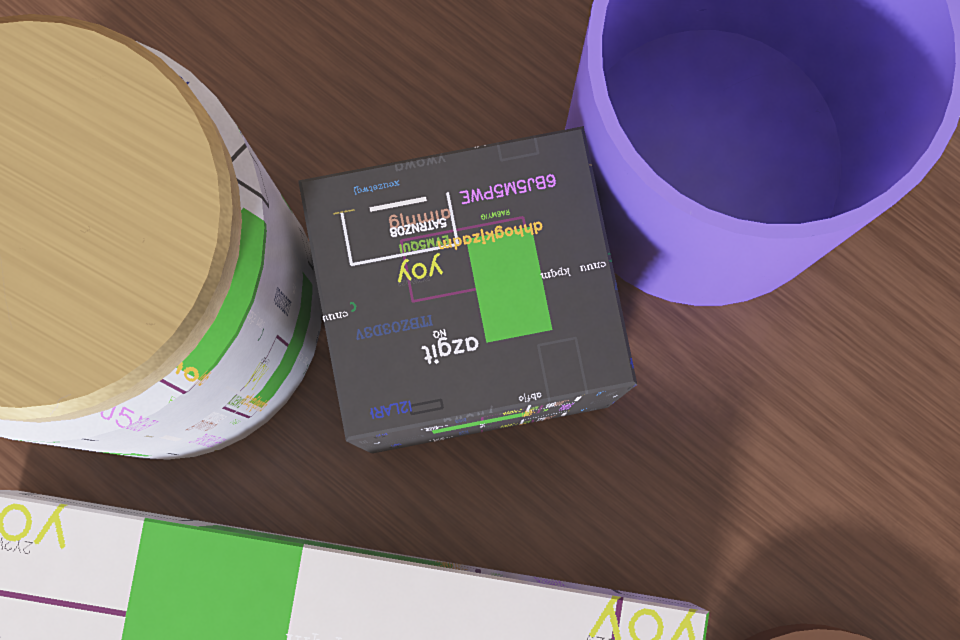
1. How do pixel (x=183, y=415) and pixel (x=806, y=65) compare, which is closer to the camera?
pixel (x=183, y=415)
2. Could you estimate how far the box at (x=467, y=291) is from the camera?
about 33.6 cm
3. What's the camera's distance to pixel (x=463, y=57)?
about 42.7 cm
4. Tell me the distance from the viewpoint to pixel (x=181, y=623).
about 37.1 cm
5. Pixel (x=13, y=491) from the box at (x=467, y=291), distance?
about 14.6 cm
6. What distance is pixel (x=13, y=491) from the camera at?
about 40.1 cm
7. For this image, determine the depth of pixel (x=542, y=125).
about 42.4 cm
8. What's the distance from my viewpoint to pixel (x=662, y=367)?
about 41.6 cm
